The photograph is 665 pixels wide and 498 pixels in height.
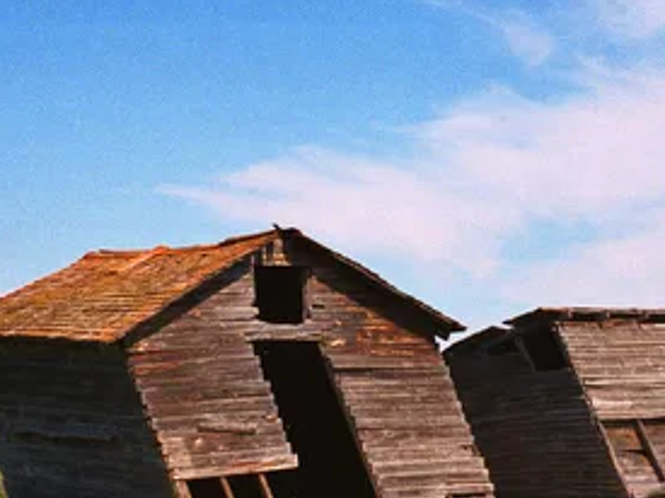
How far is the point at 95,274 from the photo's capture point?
25.9 meters

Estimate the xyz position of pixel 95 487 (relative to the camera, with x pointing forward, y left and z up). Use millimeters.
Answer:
(22752, 4034, -4074)

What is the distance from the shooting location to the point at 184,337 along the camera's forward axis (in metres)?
21.2

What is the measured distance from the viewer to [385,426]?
2235 centimetres

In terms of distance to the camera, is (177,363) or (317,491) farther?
(317,491)

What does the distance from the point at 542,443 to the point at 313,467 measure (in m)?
5.27

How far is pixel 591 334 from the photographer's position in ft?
83.2

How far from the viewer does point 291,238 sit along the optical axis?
884 inches

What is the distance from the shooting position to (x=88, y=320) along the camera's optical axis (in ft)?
71.8

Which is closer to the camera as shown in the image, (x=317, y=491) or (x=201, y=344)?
(x=201, y=344)

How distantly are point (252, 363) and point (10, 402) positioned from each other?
18.8ft

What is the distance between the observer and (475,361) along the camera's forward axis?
90.8 ft

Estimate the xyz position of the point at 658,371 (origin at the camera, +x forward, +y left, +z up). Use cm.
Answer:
(2592, -650, -243)

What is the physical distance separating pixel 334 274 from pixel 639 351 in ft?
22.6

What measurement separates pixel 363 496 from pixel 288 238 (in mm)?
7381

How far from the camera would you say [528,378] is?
2622 cm

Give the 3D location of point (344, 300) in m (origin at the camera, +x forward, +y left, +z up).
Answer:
(22.87, -0.21, -0.90)

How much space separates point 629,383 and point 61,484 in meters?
10.9

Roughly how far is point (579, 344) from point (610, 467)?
2423 millimetres

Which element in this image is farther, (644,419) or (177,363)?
(644,419)

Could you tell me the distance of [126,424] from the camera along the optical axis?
69.8 ft
